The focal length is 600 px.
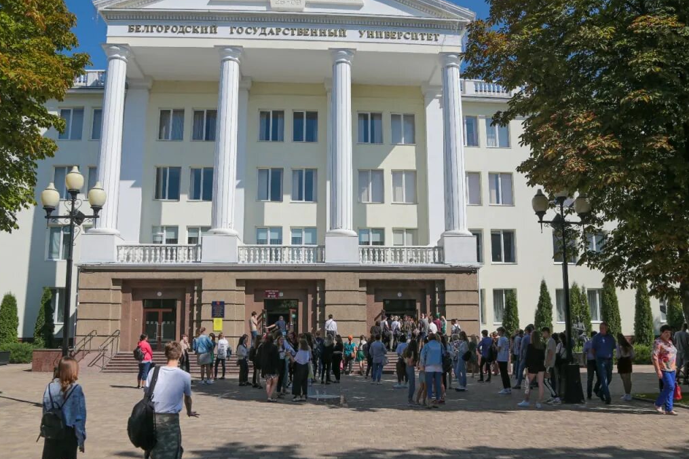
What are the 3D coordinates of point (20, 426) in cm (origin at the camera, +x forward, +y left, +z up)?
(1144, 612, -371)

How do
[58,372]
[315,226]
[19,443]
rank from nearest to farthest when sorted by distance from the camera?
[58,372] → [19,443] → [315,226]

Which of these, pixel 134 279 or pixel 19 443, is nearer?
pixel 19 443

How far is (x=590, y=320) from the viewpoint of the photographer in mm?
36342

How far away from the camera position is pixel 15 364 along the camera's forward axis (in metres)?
30.2

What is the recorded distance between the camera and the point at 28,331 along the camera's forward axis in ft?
116

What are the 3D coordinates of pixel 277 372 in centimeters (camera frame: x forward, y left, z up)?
(1569, 173, -373)

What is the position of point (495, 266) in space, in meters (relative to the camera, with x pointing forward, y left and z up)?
(36.05, -9.09, -2.23)

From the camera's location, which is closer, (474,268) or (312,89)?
(474,268)

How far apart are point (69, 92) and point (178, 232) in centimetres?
1092

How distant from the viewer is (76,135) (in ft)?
118

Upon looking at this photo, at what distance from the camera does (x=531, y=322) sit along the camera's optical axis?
35.9 m

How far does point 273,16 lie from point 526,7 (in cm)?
1747

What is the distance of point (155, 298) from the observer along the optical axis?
2931 centimetres

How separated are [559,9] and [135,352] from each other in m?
14.4

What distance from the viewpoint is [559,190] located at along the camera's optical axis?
525 inches

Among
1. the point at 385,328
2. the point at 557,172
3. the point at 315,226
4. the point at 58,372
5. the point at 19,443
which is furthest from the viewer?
the point at 315,226

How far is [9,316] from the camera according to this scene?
34.3 meters

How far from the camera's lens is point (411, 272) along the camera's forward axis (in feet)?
95.3

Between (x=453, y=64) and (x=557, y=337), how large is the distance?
1930 cm

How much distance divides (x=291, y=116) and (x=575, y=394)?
79.4ft

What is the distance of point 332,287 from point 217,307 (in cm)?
538
